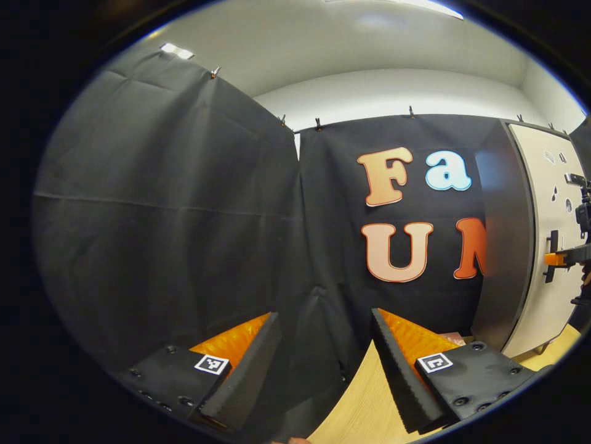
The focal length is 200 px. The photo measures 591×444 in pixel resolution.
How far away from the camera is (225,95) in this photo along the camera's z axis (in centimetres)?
55.4

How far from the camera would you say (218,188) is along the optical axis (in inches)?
21.98

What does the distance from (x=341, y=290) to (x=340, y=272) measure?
121mm

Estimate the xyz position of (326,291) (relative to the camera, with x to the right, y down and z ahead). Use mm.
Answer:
(158, 426, 983)

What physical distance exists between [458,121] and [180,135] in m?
1.27

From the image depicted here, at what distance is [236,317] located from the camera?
0.53 m

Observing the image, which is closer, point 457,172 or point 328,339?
point 457,172

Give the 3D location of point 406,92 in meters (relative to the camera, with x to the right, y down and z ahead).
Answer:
(0.935, -1.348, 1.195)

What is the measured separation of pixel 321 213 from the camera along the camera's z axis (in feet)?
3.40

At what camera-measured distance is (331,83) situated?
163.8 cm

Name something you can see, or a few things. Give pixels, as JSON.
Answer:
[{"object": "cabinet", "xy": [510, 246]}, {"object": "wooden table", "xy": [362, 407]}]

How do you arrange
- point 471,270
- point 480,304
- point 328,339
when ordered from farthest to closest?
point 328,339, point 471,270, point 480,304

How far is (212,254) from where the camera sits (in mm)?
512

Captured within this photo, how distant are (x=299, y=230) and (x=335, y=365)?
1088 mm

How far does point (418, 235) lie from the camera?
2.494ft

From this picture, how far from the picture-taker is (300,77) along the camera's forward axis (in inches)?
73.44

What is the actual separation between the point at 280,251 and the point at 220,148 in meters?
0.52

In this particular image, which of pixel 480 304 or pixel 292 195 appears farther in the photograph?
pixel 292 195
